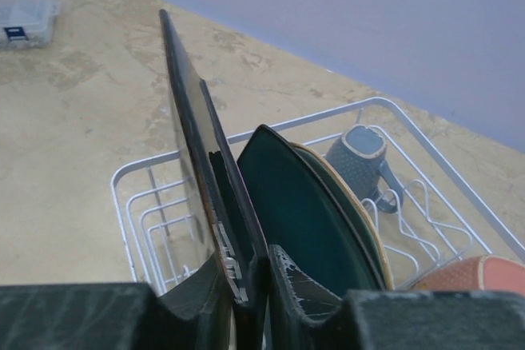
Along the gripper's pointing direction, how far is the fingertip plane from the blue mug (cm)? Answer: About 17.2 cm.
distance left right from fingers to the blue mug (cm)? Answer: Right by 10.3 cm.
